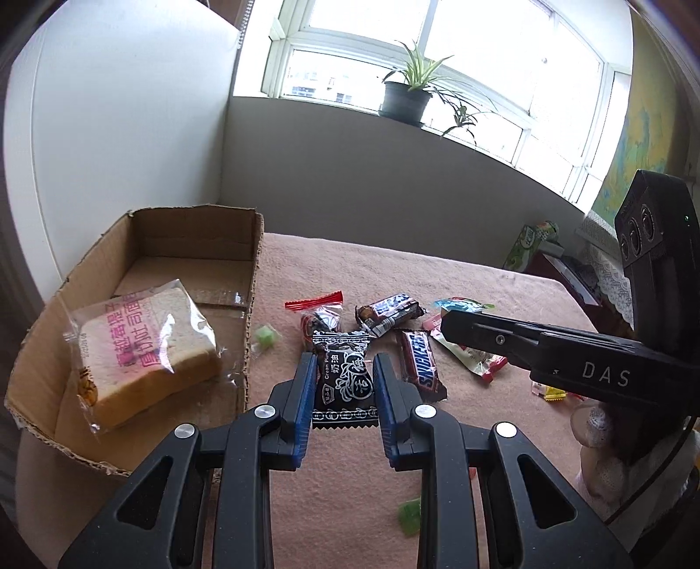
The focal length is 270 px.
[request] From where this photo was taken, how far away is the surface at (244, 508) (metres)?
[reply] 0.041 metres
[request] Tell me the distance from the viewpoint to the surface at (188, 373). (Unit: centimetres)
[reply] 14.8 centimetres
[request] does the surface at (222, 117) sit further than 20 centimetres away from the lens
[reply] yes
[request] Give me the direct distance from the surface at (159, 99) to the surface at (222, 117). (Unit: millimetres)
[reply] 346 millimetres
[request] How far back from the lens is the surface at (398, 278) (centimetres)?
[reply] 34.0 centimetres
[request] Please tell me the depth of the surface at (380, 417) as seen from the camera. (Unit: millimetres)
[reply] 90 millimetres
